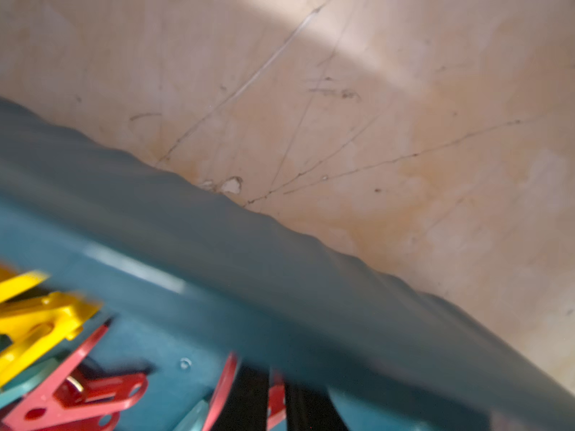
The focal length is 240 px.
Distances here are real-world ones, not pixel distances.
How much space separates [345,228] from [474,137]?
0.051 metres

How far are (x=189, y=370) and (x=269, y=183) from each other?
0.266 feet

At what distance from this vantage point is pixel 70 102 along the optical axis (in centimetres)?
7.6

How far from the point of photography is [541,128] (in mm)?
85

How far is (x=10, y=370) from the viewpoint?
3.15 inches

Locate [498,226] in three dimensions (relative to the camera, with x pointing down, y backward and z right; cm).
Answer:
(0.4, -9.3, 7.6)

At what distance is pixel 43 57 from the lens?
0.072 meters

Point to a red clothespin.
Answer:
(276, 395)

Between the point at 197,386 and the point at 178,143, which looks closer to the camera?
the point at 178,143

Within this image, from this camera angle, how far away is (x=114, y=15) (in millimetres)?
71

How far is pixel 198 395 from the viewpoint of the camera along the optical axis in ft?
0.339

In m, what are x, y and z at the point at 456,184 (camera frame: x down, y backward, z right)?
(-0.010, -0.088, 0.058)

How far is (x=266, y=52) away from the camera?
7.5 cm

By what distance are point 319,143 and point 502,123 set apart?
0.196ft

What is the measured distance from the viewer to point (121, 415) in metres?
0.104

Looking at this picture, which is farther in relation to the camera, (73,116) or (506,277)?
(506,277)
